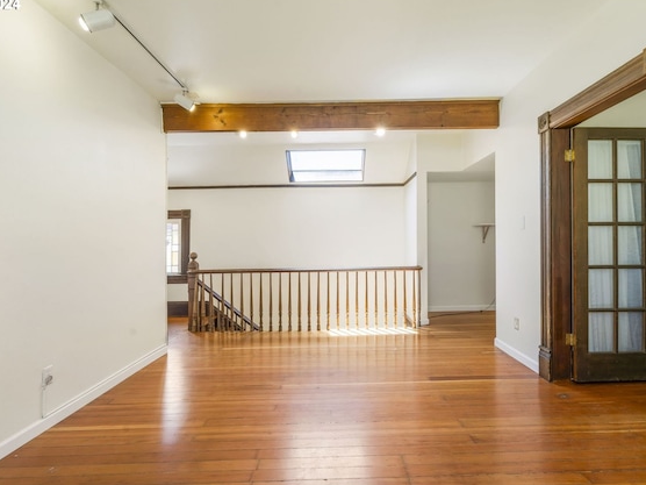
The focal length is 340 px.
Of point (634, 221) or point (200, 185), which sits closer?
point (634, 221)

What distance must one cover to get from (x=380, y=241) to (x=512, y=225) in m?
2.94

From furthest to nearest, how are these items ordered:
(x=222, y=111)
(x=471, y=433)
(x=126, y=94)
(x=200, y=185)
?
(x=200, y=185) → (x=222, y=111) → (x=126, y=94) → (x=471, y=433)

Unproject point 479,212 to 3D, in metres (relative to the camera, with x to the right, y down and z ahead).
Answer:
(2.60, -0.50, 5.54)

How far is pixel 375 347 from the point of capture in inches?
148

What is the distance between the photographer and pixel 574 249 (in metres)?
2.57

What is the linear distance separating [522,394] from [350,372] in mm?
1346

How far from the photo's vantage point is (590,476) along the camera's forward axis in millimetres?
1564

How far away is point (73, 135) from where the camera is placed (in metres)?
2.44

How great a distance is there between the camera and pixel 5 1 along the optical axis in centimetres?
194

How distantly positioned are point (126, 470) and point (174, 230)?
509cm

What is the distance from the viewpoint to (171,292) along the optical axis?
6332mm

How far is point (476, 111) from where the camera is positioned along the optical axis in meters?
3.46

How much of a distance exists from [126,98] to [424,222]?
375 cm

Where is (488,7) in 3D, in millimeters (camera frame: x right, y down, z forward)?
(1027, -1450, 2063)

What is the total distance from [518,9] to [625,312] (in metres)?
2.37

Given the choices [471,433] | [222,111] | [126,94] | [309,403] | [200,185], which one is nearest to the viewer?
[471,433]

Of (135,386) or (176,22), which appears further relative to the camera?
(135,386)

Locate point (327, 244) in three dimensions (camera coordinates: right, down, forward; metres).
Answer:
(0.09, 0.04, 6.10)

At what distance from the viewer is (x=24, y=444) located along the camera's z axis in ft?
6.64

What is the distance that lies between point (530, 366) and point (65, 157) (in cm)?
394

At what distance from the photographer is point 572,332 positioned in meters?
2.59
